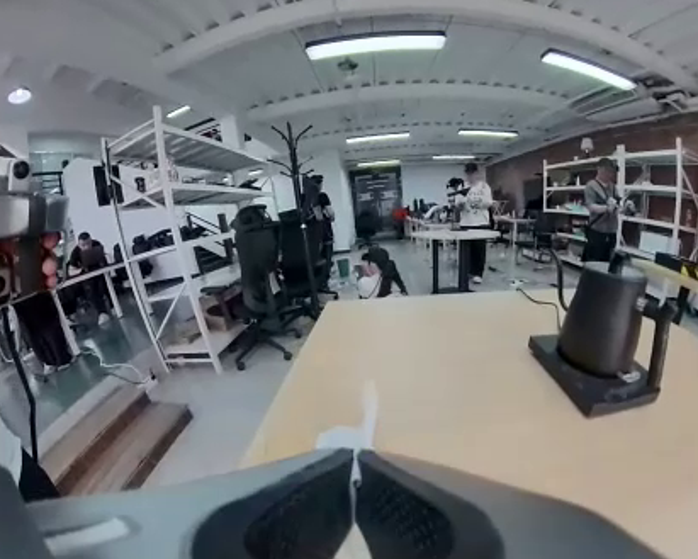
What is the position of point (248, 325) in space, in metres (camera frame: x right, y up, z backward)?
(-0.946, -0.413, -2.289)

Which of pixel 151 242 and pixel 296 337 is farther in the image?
pixel 296 337

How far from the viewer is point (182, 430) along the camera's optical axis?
1196 millimetres

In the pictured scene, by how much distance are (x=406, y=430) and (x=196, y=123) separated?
739.3 centimetres

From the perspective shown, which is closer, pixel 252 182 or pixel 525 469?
pixel 525 469

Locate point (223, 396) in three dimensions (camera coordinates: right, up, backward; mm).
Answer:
(-863, -768, -1512)

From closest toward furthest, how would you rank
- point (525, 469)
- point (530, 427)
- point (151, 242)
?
point (525, 469) < point (530, 427) < point (151, 242)

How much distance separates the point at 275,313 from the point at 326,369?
1.526 meters

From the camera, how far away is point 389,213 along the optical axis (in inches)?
212.55

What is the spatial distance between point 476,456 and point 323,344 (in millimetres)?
380

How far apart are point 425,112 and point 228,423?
5281 mm

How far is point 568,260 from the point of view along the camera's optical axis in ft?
11.962

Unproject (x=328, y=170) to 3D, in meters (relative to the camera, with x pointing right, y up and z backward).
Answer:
(-0.435, 2.324, -5.364)

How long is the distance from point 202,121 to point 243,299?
6013 mm

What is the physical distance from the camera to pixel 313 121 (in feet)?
14.124

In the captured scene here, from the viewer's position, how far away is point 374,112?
4.198m

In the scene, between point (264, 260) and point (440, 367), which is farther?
point (264, 260)

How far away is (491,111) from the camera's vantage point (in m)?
3.938

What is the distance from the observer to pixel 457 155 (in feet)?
17.779

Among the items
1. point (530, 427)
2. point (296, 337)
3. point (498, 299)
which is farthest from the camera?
point (296, 337)

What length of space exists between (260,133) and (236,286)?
343.6 cm

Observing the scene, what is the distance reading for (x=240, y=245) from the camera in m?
1.632

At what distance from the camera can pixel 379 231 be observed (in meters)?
5.499
